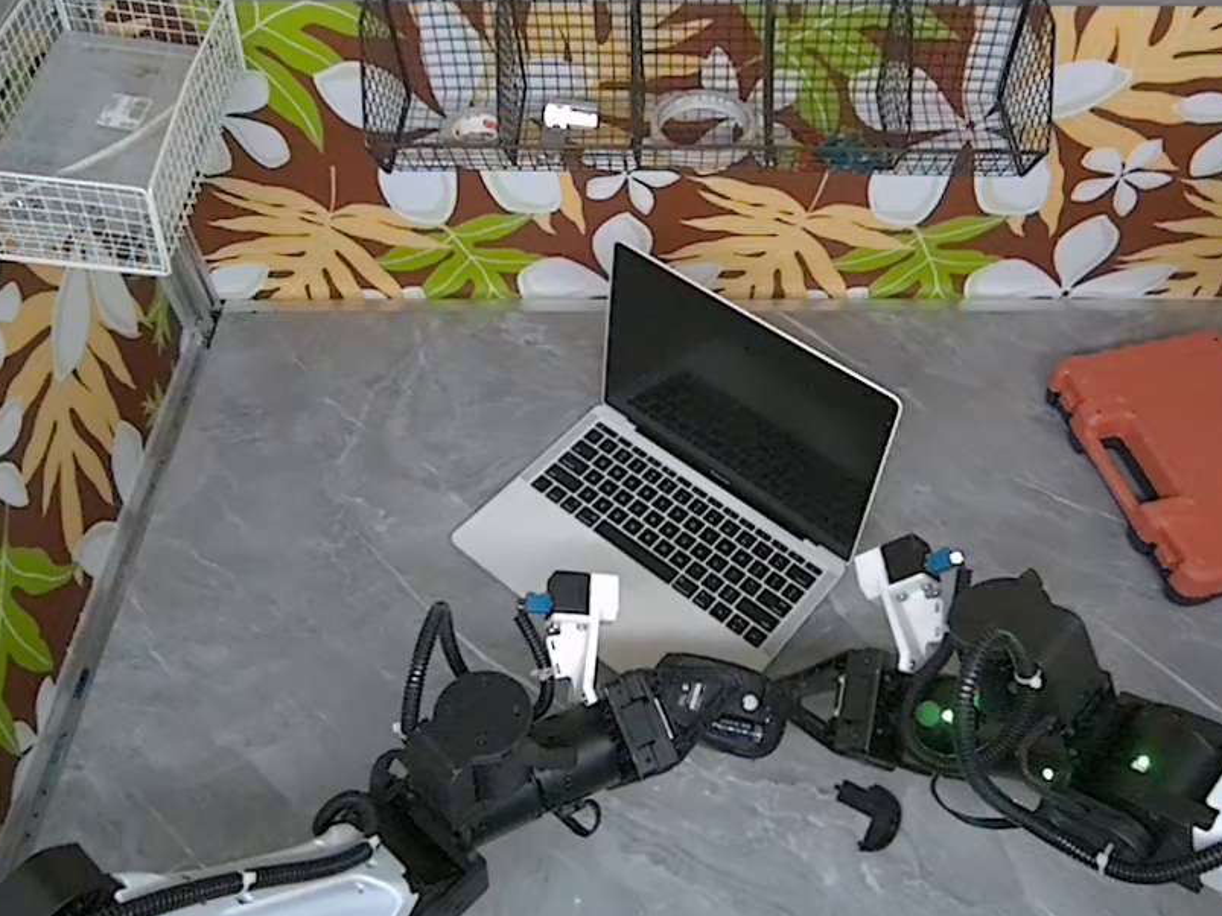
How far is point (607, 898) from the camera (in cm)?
84.9
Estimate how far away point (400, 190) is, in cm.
115.6
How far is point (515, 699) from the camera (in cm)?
64.8
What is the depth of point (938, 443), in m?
1.11
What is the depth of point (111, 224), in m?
0.79
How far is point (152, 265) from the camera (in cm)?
81.8
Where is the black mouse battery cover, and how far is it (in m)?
(878, 804), 0.882 m
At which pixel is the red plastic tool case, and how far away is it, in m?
(1209, 484), 1.015 m
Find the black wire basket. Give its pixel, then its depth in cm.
(545, 47), 98.6 cm
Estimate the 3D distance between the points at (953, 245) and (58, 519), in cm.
91.8
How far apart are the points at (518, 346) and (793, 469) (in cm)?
33.1
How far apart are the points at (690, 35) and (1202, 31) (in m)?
0.46
